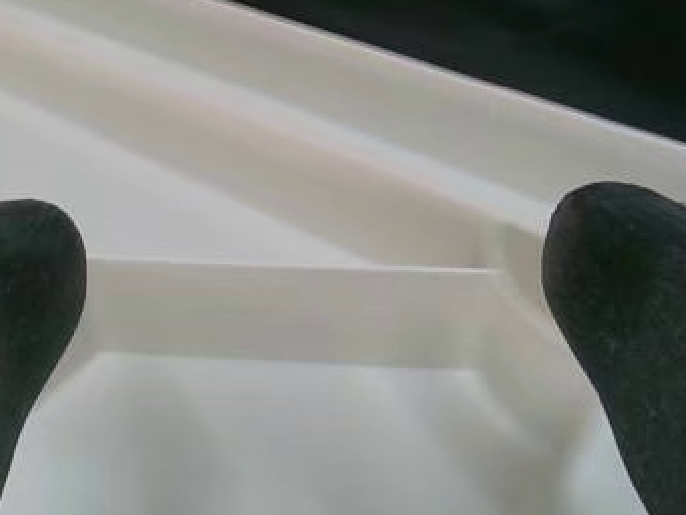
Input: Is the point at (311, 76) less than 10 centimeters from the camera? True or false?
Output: false
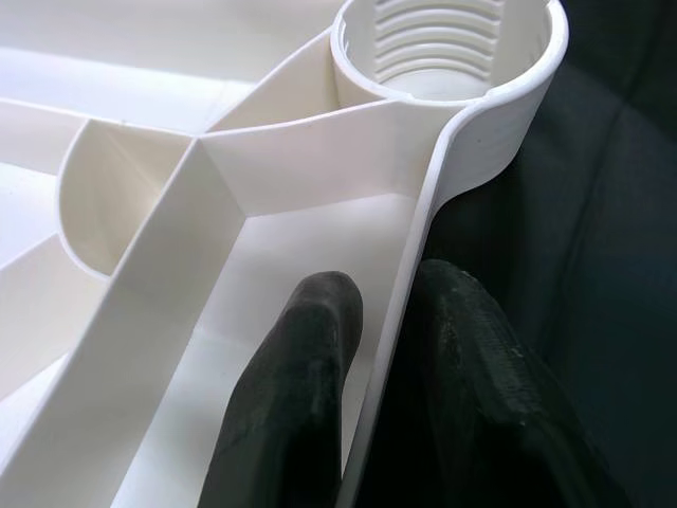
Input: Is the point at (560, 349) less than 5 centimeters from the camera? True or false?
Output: false
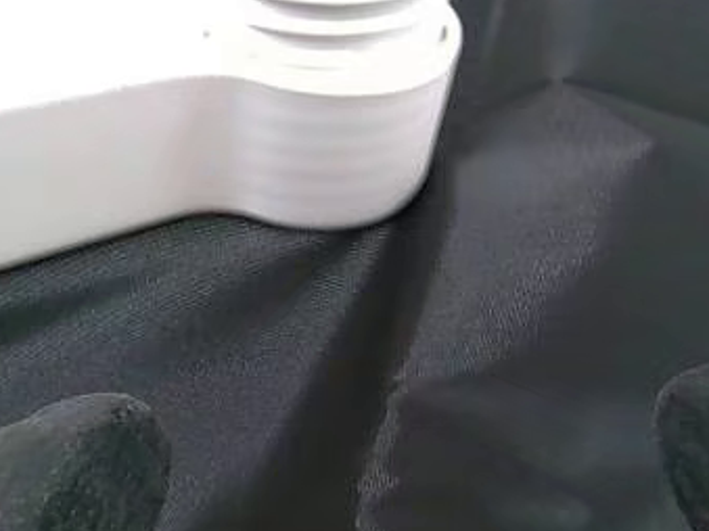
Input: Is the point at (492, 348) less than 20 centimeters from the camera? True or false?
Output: true
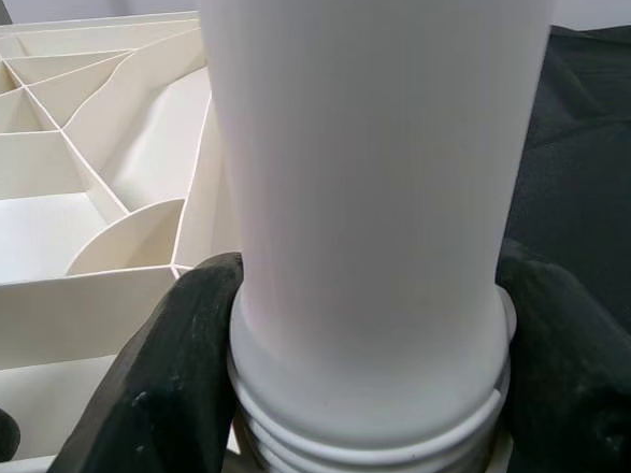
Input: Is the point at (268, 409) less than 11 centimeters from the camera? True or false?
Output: true
